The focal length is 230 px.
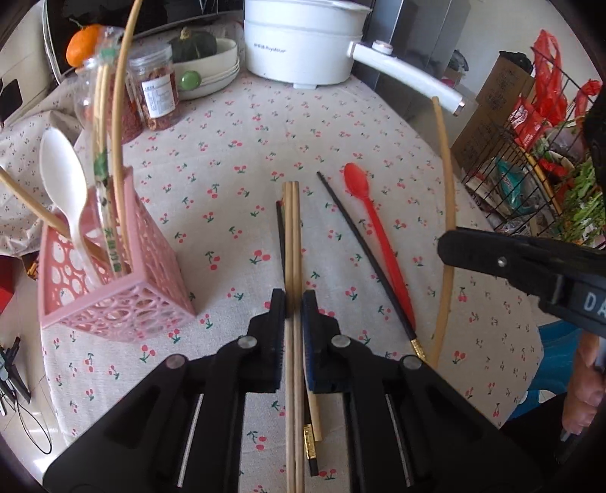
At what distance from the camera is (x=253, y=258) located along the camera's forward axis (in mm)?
198

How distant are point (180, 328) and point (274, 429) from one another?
0.108m

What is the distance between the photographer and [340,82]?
389 millimetres

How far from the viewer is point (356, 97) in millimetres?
365

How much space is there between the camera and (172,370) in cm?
6.1

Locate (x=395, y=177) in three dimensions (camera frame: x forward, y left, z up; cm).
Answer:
(26.9, -13.1, 7.8)

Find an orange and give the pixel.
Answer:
[81,44]

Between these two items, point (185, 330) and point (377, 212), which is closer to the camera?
point (185, 330)

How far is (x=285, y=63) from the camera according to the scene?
1.004 feet

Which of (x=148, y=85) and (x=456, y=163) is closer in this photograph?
(x=148, y=85)

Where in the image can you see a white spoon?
(64, 171)

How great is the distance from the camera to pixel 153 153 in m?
0.245

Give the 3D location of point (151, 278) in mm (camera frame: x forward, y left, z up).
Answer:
(101, 71, -20)

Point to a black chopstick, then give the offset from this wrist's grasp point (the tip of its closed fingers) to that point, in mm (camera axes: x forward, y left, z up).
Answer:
(366,248), offset (79, -68, 25)

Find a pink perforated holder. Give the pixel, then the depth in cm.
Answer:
(114, 288), 7.5 cm

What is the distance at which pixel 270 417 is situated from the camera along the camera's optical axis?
5.29 inches

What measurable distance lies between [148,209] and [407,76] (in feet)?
1.332

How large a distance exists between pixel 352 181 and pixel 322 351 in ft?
0.670

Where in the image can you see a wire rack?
(538, 163)

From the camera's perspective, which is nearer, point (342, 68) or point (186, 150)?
point (186, 150)

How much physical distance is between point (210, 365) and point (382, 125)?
15.28 inches

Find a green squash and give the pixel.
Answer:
(197, 46)

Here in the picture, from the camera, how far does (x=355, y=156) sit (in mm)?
279
